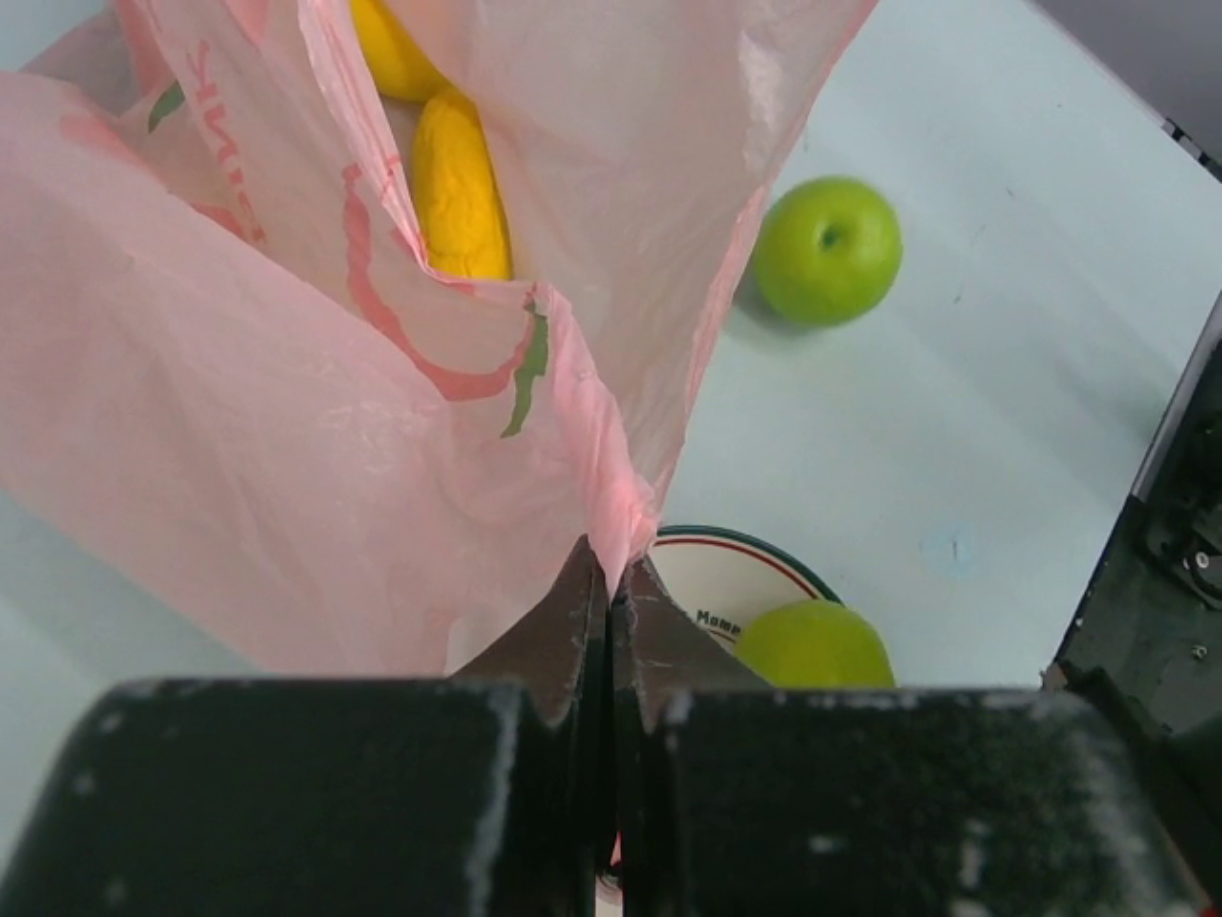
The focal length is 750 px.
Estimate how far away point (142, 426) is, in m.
0.239
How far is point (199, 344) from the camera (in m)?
0.224
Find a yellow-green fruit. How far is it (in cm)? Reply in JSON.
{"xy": [405, 75], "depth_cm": 36.9}
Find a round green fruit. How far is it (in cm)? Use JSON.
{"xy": [829, 247], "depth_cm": 37.5}
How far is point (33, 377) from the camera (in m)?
0.244
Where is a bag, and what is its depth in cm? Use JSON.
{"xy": [346, 449], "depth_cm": 22.0}
